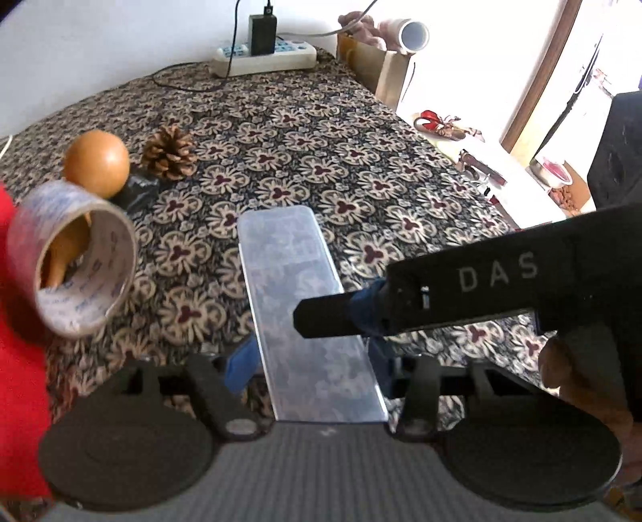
### The spot at [413, 156] or the spot at [234, 233], which one's closer?
the spot at [234, 233]

### Report the depth value at the spot at [171, 331].
approximately 15.2 centimeters

### How far into the scene is the spot at [529, 339], counting from the camera?
approximately 17.9 centimeters

